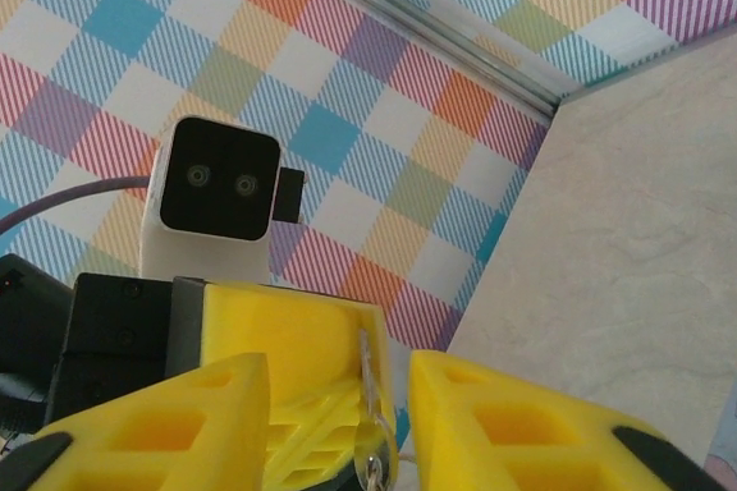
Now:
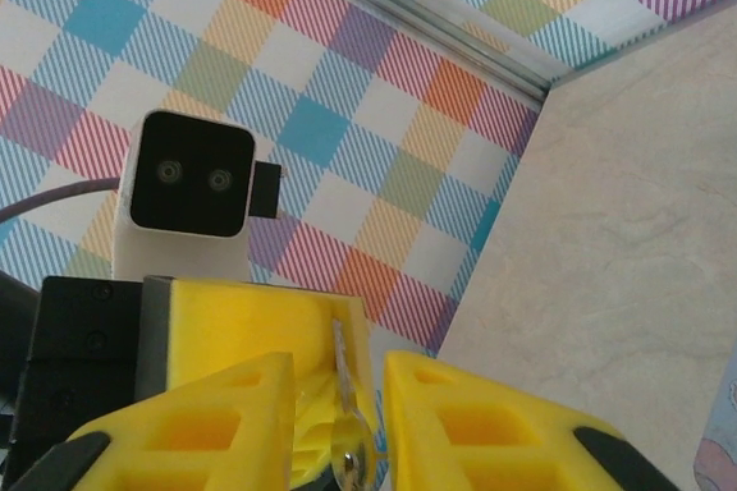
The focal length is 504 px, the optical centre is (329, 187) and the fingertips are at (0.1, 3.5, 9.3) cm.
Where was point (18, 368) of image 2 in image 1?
[51, 360]
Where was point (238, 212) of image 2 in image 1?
[263, 217]
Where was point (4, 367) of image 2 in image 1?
[32, 356]
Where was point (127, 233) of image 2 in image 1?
[155, 233]
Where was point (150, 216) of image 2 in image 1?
[178, 218]
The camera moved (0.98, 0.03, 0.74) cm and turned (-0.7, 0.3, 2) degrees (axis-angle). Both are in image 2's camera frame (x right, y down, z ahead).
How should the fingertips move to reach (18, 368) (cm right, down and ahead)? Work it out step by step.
Same point in image 1: (51, 360)
Lens distortion: small
With the camera's turn undone = (51, 360) rotated by (0.7, -0.3, -2) degrees = (55, 363)
Shift in x = 55 − 18 = 37 px
Pixels from centre = 55 − 329 = -274 px
Depth = (focal length × move right − pixels from centre × move ahead) / shift = (504 × 0.98 − (-274) × 0.74) / 37 = (493.92 − (-202.76)) / 37 = 696.68 / 37 = 18.8 cm
Right of the camera ≈ -11.7 cm
Down from the camera ≈ 6.9 cm
Offset = (right, down, depth) − fingertips = (-11.7, 6.9, 18.8) − (0.1, 3.5, 9.3) = (-11.8, 3.4, 9.5) cm
Between the fingers? no
